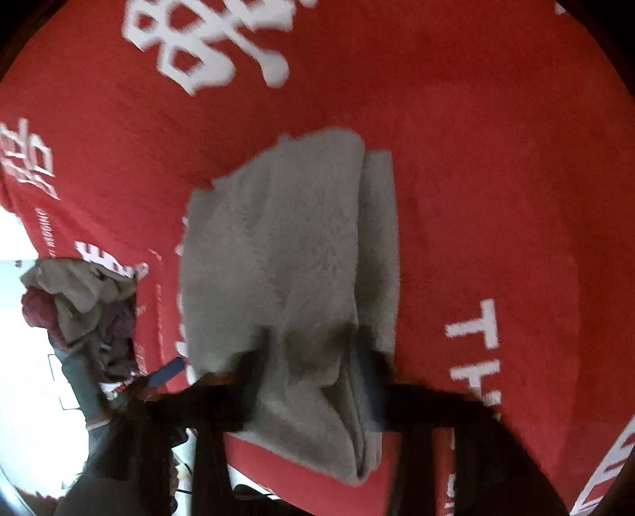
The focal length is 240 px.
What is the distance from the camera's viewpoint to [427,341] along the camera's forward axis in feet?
0.477

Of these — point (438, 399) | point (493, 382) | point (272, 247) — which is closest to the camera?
point (438, 399)

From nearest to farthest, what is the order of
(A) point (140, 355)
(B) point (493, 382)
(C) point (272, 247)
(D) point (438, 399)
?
(D) point (438, 399) < (B) point (493, 382) < (C) point (272, 247) < (A) point (140, 355)

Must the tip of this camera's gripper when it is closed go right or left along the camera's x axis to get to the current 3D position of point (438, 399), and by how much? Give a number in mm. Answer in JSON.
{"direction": "right", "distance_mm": 43}

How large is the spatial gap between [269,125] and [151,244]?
436 millimetres

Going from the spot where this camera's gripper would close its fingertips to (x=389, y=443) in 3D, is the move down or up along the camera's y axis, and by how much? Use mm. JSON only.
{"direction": "down", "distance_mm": 95}

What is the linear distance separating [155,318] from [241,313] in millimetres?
561

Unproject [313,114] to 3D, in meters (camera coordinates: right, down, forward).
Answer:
(0.001, -0.150, 0.201)

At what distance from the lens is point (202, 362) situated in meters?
0.221

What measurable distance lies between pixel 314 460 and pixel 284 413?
46mm

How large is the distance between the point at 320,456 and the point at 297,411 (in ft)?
0.138

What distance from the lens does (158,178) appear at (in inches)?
10.24

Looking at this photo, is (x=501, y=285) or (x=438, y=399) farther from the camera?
(x=501, y=285)

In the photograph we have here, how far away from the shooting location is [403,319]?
0.516 ft

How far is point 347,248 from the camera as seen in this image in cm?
14.6

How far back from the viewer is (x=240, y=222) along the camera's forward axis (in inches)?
8.04

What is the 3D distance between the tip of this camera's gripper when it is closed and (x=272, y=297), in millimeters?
58

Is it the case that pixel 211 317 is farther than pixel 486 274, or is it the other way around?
pixel 211 317

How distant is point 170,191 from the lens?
0.291 m

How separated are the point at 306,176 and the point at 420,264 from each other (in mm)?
102

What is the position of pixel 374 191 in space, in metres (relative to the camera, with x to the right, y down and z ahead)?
(0.044, -0.057, 0.165)

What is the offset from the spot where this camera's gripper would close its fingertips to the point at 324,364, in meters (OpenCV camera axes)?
(0.006, 0.023, 0.017)

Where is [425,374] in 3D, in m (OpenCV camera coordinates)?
(0.077, 0.071, 0.143)

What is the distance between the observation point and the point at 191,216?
0.911ft

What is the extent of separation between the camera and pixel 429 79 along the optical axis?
14.5cm

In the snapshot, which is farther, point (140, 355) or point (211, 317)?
point (140, 355)

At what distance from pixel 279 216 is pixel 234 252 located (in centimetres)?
5.8
